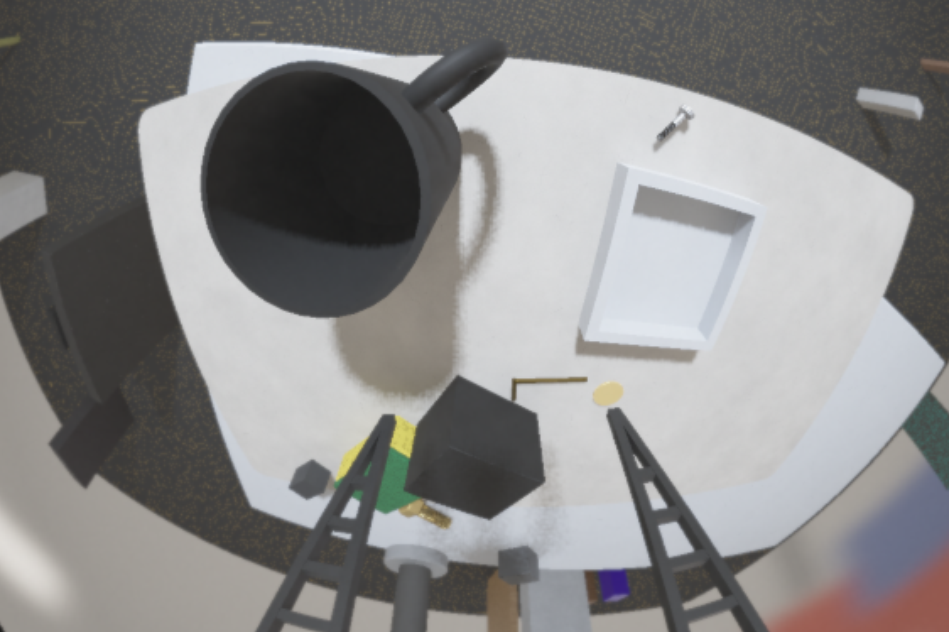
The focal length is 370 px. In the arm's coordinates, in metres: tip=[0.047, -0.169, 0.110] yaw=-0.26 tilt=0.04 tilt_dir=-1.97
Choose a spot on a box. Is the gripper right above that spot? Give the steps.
Box: pixel (475, 452)
Going straight down, the gripper lands at: (498, 278)
Gap right in the image ≈ -0.016 m
Gap up in the image ≈ -0.082 m
Image right, in the arm's axes = (cos(yaw), sin(yaw)) = (cos(-0.26), sin(-0.26)) = (0.966, -0.257)
Image up, in the arm's axes = (-sin(yaw), cos(yaw)) = (0.257, 0.966)
Move = gap right · image right + gap up · image up = -0.016 · (0.966, -0.257) + (-0.082) · (0.257, 0.966) = (-0.037, -0.075) m
New position = tip + move = (0.047, -0.169) + (-0.037, -0.075) = (0.010, -0.244) m
Length of the move = √((-0.037)² + (-0.075)²) = 0.084 m
Lined up (within 0.02 m)? 0.084 ≥ 0.02, so no
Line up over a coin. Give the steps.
Coin: pixel (608, 392)
Going straight down, the gripper lands at: (498, 278)
Gap right in the image ≈ 0.080 m
Gap up in the image ≈ -0.096 m
Image right, in the arm's axes = (cos(yaw), sin(yaw)) = (cos(-0.26), sin(-0.26)) = (0.966, -0.257)
Image up, in the arm's axes = (-sin(yaw), cos(yaw)) = (0.257, 0.966)
Move = gap right · image right + gap up · image up = 0.080 · (0.966, -0.257) + (-0.096) · (0.257, 0.966) = (0.053, -0.113) m
New position = tip + move = (0.047, -0.169) + (0.053, -0.113) = (0.100, -0.282) m
Length of the move = √(0.053² + (-0.113)²) = 0.125 m
Lined up before the move (within 0.02 m)? 0.125 ≥ 0.02, so no
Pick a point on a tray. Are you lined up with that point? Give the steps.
Tray: pixel (667, 261)
Going straight down, the gripper lands at: (498, 278)
Gap right in the image ≈ 0.104 m
Gap up in the image ≈ 0.012 m
Image right, in the arm's axes = (cos(yaw), sin(yaw)) = (cos(-0.26), sin(-0.26)) = (0.966, -0.257)
Image up, in the arm's axes = (-sin(yaw), cos(yaw)) = (0.257, 0.966)
Move = gap right · image right + gap up · image up = 0.104 · (0.966, -0.257) + 0.012 · (0.257, 0.966) = (0.104, -0.015) m
New position = tip + move = (0.047, -0.169) + (0.104, -0.015) = (0.151, -0.184) m
Length of the move = √(0.104² + (-0.015)²) = 0.105 m
Lined up (within 0.02 m)? 0.105 ≥ 0.02, so no
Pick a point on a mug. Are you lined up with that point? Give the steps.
Mug: pixel (335, 176)
Going straight down, the gripper lands at: (498, 278)
Gap right in the image ≈ -0.089 m
Gap up in the image ≈ 0.069 m
Image right, in the arm's axes = (cos(yaw), sin(yaw)) = (cos(-0.26), sin(-0.26)) = (0.966, -0.257)
Image up, in the arm's axes = (-sin(yaw), cos(yaw)) = (0.257, 0.966)
Move = gap right · image right + gap up · image up = -0.089 · (0.966, -0.257) + 0.069 · (0.257, 0.966) = (-0.068, 0.090) m
New position = tip + move = (0.047, -0.169) + (-0.068, 0.090) = (-0.021, -0.079) m
Length of the move = √((-0.068)² + 0.090²) = 0.113 m
Lined up (within 0.02 m)? 0.113 ≥ 0.02, so no
